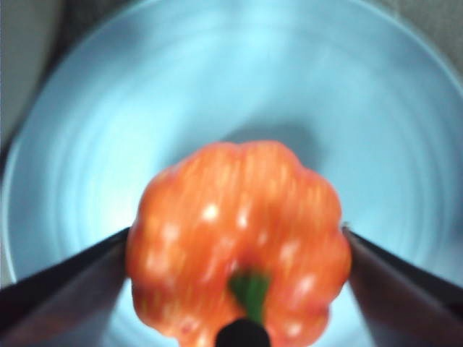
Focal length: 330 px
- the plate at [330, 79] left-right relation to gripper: right
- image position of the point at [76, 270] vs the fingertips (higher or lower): lower
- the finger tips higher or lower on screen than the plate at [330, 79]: lower
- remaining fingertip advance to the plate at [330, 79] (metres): 0.04
